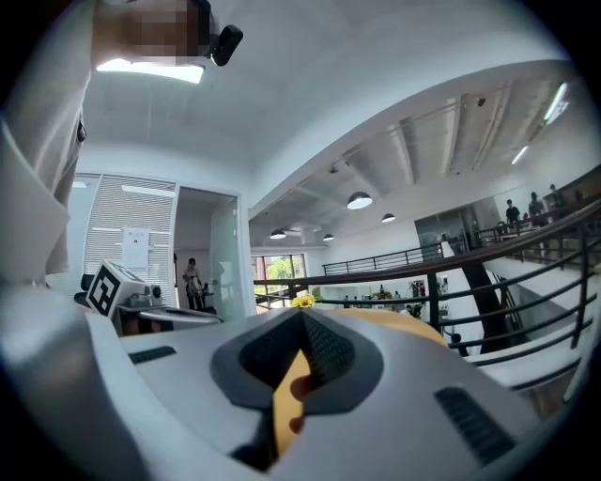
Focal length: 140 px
1. what depth is pixel 183,235 at
[1] 0.3m
[2] 2.8m
[3] 1.3m
[4] 0.6m
[2]
2. Seen from the camera, which is farther off, pixel 367,148 or pixel 293,125?
[1] pixel 367,148
[2] pixel 293,125
[1]
3. If I drew a straight line from pixel 363,117 to pixel 208,187, how long would it be?
[1] 6.2m
[2] 2.0m
[3] 3.5m
[2]
4. What is the depth separation between pixel 363,117 and pixel 208,187, the farther of the two?
[1] 0.9m
[2] 1.3m
[3] 2.1m
[1]
5. What is the direct line distance between pixel 364,198 and pixel 365,181?
[1] 1.0m
[2] 2.2m
[2]
6. How much distance separates the camera from pixel 364,198?
[1] 2.4m
[2] 1.5m
[1]
7. what is distance of pixel 365,181 to the camera
[1] 4.2m
[2] 2.0m
[3] 8.5m
[4] 17.5m
[1]
8. In the actual world, pixel 367,148 is how far from pixel 293,125?
[1] 1.3m
[2] 0.7m
[3] 2.3m
[4] 4.4m
[3]
